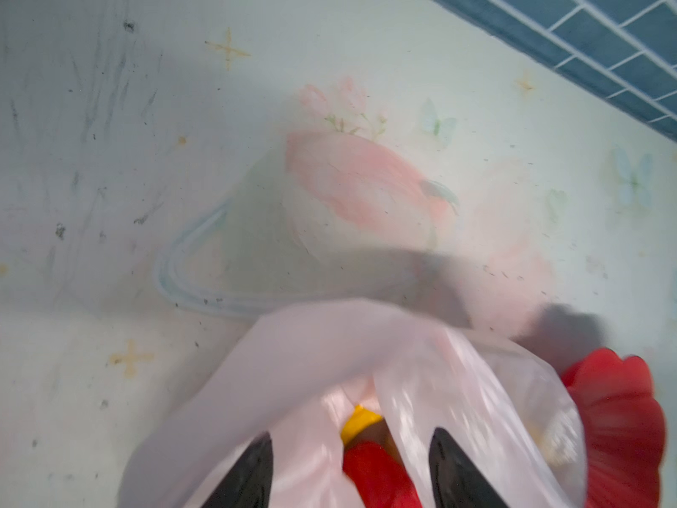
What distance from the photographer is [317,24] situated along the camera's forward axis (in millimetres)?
259

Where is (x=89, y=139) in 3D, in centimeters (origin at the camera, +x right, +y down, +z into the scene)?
(-15.9, -6.8, 19.6)

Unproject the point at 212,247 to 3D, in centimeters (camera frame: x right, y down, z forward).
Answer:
(-9.2, -0.3, 21.4)

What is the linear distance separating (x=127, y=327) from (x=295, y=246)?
0.125m

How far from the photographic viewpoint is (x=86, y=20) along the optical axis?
20.3 centimetres

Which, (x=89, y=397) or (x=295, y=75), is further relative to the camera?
(x=295, y=75)

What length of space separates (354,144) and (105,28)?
0.597 ft

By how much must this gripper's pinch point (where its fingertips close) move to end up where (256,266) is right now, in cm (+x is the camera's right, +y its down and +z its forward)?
(-6.6, -4.8, 13.4)

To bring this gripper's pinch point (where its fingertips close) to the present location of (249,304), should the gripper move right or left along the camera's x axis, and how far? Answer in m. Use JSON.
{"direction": "left", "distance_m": 0.071}

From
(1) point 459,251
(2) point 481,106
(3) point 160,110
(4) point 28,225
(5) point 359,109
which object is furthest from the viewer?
(2) point 481,106

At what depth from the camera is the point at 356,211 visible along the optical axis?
25.7cm

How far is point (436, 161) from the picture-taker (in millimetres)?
293

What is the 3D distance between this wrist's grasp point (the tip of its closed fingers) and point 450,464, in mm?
34

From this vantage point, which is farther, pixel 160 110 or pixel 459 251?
pixel 459 251

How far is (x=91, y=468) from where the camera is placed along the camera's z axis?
0.178 metres

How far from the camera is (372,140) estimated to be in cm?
26.9

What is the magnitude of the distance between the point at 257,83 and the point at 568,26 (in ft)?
1.202

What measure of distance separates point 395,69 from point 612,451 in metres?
0.495

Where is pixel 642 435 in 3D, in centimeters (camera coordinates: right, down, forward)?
(37.5, 20.7, 31.7)

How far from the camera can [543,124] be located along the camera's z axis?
35.4 cm

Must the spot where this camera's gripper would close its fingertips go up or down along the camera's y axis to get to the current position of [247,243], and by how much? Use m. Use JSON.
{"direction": "up", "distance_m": 0.064}

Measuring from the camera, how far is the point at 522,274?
1.065 ft

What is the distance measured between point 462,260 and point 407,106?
15.4cm

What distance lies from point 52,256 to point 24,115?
80mm

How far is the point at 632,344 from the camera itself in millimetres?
397

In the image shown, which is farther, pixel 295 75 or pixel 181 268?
pixel 295 75

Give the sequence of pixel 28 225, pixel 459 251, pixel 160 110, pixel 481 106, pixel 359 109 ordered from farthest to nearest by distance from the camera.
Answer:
pixel 481 106 → pixel 459 251 → pixel 359 109 → pixel 160 110 → pixel 28 225
